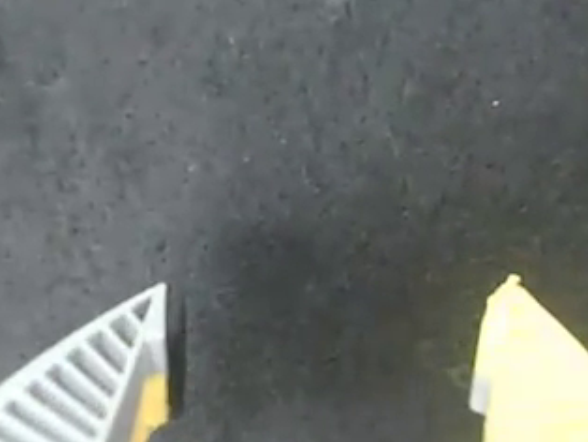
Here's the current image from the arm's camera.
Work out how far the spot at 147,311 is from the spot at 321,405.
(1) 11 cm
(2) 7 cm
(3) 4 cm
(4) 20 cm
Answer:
(3) 4 cm
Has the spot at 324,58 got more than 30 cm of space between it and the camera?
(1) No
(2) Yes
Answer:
(1) No
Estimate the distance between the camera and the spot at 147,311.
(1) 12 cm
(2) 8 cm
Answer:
(1) 12 cm
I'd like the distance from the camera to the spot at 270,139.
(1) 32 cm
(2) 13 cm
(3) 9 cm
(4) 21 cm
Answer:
(2) 13 cm
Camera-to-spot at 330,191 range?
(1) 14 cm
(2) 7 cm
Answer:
(1) 14 cm
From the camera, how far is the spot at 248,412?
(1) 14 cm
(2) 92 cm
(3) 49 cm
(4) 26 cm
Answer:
(1) 14 cm
